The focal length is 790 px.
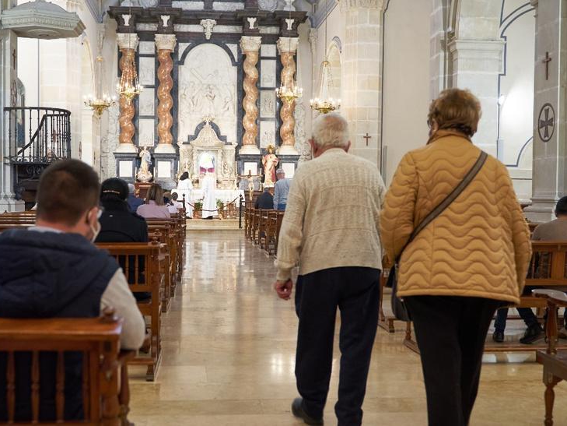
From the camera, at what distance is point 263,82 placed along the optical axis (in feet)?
80.6

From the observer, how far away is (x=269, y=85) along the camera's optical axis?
80.6 ft

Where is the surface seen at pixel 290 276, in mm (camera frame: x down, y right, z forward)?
(276, 30, 3436)

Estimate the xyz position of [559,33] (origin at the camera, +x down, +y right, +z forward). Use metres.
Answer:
(-1.85, 2.85, 8.30)

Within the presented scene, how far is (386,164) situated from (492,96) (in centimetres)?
514

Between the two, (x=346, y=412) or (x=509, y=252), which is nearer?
(x=509, y=252)

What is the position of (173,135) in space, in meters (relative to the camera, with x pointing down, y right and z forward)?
(-2.37, -3.41, 24.29)

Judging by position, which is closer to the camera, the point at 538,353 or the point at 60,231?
the point at 60,231

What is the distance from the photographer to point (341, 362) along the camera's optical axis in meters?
3.48

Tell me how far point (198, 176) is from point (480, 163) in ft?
69.7

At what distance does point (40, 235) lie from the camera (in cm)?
190

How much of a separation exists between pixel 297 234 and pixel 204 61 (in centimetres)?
2168

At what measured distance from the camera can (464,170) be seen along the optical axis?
281cm

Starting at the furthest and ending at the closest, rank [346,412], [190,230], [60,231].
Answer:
1. [190,230]
2. [346,412]
3. [60,231]

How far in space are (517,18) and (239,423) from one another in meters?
10.6

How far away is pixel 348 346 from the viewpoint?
3.48 meters

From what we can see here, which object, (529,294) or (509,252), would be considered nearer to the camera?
(509,252)

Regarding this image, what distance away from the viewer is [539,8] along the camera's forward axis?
8.76 meters

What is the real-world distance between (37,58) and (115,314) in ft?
49.2

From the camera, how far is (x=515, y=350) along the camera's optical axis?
17.0 ft

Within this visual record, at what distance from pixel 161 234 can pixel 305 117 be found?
18.6 metres

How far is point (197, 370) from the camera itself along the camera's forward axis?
4.73m

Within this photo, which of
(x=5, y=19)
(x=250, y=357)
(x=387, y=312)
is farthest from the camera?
(x=5, y=19)
